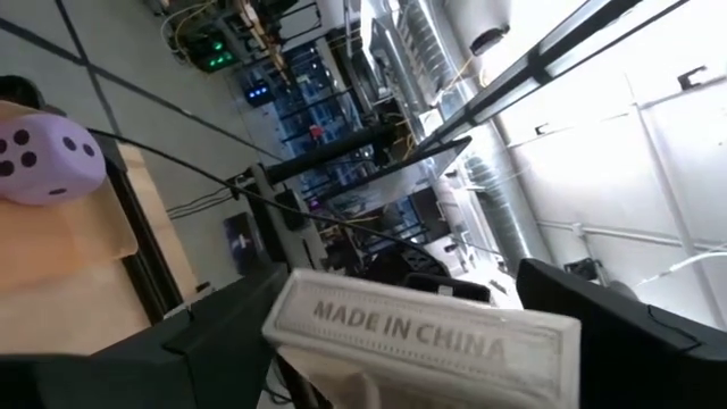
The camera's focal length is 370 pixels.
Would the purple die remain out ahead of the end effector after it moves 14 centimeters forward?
yes
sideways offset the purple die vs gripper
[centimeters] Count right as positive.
-34.7
